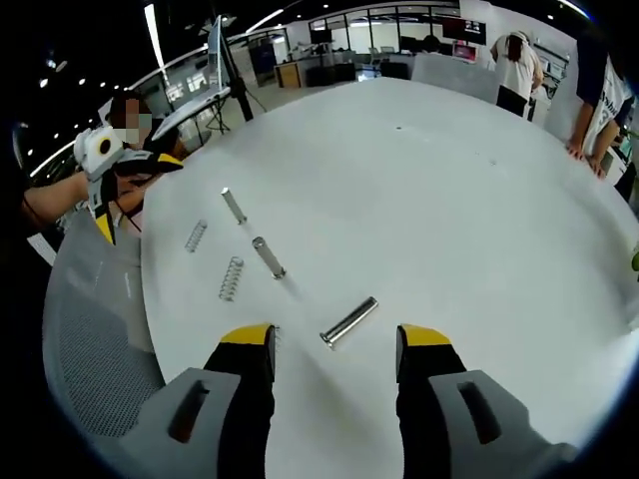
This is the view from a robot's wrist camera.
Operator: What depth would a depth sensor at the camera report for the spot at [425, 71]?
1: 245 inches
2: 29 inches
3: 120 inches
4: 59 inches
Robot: 2
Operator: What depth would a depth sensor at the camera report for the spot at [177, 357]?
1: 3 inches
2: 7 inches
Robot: 2
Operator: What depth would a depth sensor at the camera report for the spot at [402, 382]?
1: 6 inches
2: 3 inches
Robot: 2
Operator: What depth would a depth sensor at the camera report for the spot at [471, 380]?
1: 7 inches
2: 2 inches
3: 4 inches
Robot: 2
